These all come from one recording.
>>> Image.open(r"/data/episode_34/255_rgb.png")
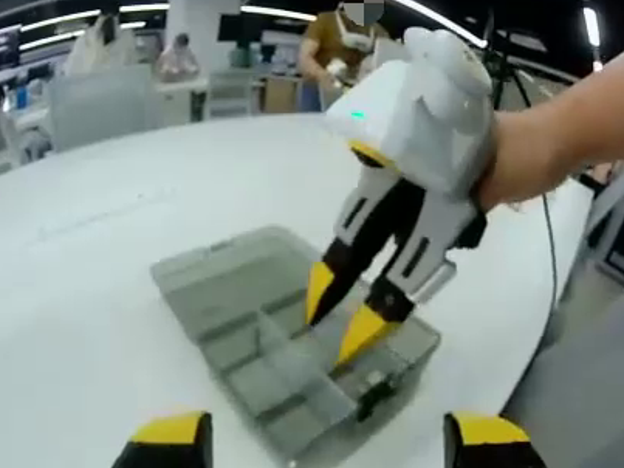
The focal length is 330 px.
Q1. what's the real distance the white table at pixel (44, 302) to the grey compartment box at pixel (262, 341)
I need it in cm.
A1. 27.9

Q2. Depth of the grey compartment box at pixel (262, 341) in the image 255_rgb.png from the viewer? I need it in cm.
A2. 26.2

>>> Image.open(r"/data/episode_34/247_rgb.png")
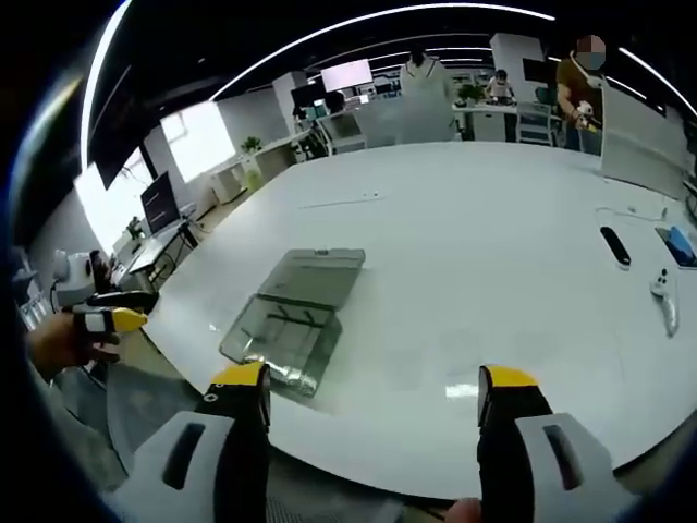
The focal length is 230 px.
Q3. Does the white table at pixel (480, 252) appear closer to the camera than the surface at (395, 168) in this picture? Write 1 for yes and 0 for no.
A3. 1

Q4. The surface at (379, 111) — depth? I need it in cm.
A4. 105.4

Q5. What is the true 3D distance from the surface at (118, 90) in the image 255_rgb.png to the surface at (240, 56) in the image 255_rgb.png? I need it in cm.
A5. 276.7

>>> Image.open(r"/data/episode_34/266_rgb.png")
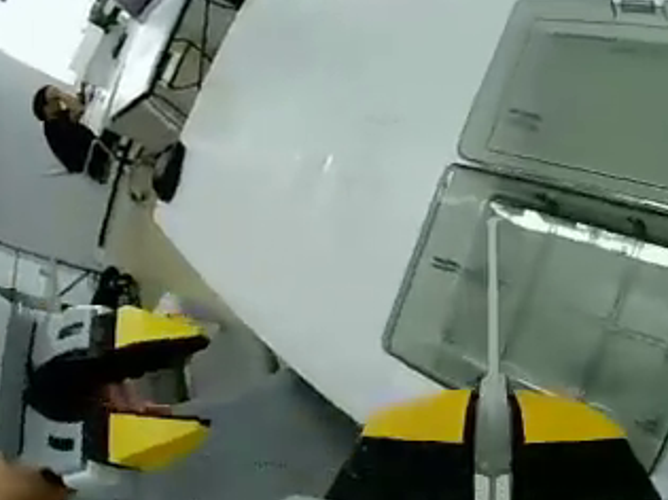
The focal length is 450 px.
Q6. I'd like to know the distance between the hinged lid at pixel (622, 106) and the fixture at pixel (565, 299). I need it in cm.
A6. 11.2

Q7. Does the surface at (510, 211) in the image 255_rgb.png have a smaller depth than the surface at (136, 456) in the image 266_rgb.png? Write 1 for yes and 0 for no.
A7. 0

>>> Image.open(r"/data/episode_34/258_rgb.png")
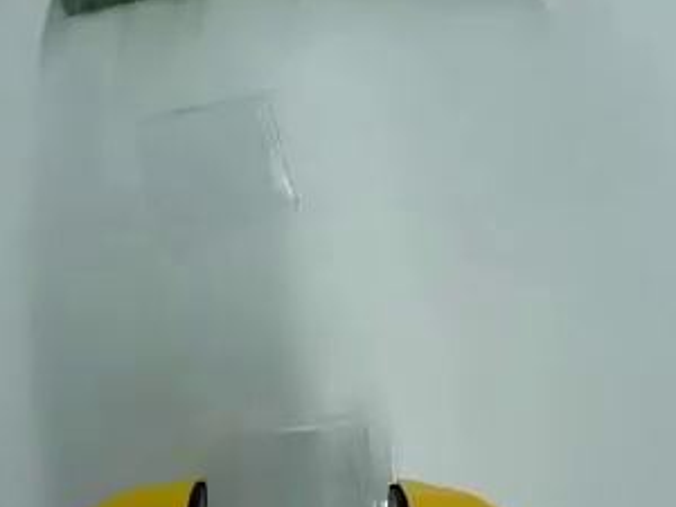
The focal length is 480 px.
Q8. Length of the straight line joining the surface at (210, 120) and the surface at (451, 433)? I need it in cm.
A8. 13.6

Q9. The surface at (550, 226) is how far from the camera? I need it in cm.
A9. 16.6

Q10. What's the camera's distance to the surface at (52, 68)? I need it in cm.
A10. 16.5

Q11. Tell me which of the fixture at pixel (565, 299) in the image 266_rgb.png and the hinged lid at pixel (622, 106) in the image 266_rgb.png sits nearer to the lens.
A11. hinged lid

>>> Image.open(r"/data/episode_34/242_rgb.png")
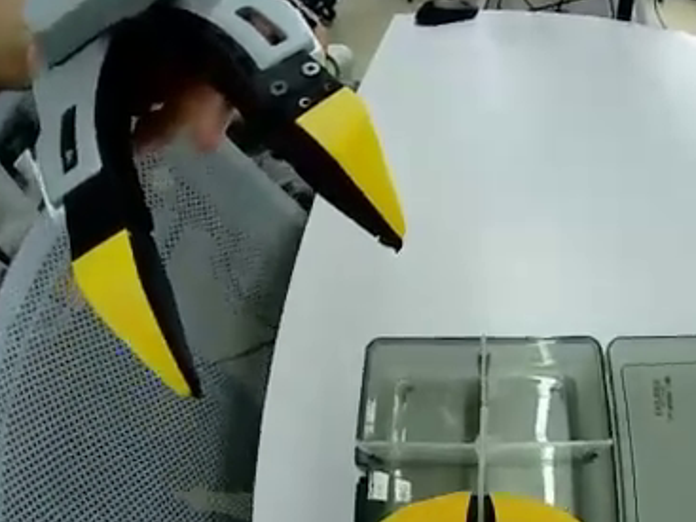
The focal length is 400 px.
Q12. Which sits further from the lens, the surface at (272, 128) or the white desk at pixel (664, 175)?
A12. white desk at pixel (664, 175)

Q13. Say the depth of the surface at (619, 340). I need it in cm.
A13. 15.9

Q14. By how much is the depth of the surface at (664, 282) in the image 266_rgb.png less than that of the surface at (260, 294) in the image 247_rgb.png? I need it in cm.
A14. 17.4

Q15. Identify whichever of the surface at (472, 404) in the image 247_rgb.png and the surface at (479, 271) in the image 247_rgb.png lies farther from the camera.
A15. surface at (479, 271) in the image 247_rgb.png

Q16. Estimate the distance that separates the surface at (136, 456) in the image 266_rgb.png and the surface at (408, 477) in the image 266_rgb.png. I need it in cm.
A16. 12.8

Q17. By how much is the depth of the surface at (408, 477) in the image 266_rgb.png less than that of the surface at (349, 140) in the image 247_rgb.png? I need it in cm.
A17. 203.2

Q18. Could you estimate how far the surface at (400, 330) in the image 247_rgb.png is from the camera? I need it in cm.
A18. 29.2

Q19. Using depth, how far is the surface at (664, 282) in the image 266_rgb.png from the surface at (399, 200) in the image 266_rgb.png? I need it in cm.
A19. 19.7

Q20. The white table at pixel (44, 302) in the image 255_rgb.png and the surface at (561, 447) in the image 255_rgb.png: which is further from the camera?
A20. white table at pixel (44, 302) in the image 255_rgb.png

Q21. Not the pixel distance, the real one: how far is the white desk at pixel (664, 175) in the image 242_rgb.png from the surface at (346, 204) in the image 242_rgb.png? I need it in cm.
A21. 30.8

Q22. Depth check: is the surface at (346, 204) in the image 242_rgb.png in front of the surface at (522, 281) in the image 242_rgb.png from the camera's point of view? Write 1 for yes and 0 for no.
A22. 1

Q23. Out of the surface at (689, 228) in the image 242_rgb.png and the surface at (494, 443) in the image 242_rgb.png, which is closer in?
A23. surface at (494, 443) in the image 242_rgb.png

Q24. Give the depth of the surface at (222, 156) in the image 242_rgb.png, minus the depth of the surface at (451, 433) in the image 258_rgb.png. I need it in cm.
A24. 14.3

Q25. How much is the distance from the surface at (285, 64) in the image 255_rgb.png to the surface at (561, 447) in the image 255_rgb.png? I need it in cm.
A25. 443.6

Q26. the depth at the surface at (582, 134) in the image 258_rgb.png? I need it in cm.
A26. 18.1

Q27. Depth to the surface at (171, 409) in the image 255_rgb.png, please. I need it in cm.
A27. 21.4

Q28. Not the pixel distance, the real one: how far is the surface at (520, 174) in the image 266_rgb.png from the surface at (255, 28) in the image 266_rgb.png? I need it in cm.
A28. 57.2

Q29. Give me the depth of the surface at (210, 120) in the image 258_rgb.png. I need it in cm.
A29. 16.3

